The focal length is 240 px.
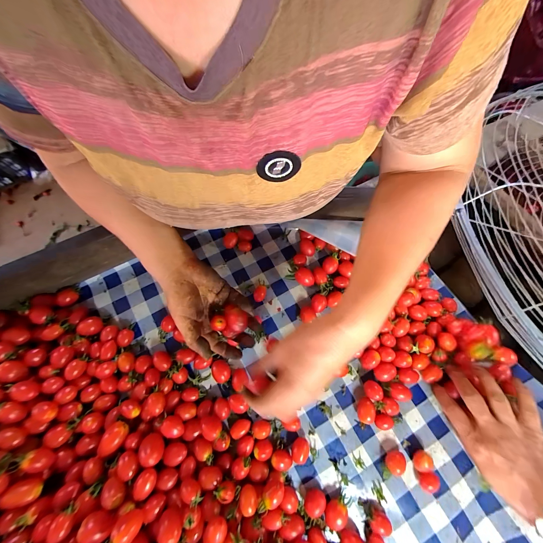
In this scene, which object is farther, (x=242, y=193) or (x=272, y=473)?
(x=272, y=473)

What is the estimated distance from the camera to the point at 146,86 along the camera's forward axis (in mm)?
168

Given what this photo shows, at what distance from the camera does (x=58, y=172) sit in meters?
0.29

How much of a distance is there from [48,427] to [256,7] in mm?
489

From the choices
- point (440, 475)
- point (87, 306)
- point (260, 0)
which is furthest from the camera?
point (87, 306)

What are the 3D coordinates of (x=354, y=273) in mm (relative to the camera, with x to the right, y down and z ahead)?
(88, 2, 254)

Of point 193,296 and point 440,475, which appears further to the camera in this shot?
point 440,475

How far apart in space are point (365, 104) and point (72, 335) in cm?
46.4

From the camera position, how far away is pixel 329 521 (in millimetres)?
304

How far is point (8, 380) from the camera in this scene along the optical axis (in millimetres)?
317

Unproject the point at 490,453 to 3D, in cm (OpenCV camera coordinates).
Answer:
(25.5, 21.2, 28.0)

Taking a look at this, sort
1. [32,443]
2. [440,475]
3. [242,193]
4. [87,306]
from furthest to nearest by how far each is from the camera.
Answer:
[87,306] > [440,475] > [32,443] > [242,193]

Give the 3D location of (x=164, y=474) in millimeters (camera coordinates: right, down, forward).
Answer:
(-134, 253, 300)

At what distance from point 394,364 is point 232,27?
1.367 ft

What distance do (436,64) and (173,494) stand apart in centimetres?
48.2

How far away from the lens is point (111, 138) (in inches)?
7.64

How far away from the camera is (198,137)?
19.6 centimetres

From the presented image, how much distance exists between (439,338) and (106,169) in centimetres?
47.7

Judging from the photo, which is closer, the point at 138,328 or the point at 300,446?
the point at 300,446

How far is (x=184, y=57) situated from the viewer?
160 mm

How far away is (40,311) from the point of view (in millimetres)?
357

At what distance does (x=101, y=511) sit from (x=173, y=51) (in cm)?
44.8

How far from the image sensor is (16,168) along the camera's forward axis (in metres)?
1.48
